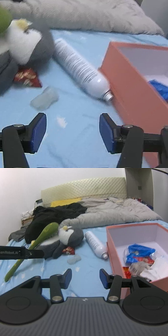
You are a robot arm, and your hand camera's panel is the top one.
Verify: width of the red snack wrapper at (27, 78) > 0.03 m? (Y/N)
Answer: Y
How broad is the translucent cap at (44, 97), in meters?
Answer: 0.036 m
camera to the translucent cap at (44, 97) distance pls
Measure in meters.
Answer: 0.409 m
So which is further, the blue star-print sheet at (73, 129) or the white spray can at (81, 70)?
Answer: the white spray can
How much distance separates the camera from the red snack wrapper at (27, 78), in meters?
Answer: 0.414 m
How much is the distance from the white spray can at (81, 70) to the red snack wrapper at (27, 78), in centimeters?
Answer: 13.3 cm
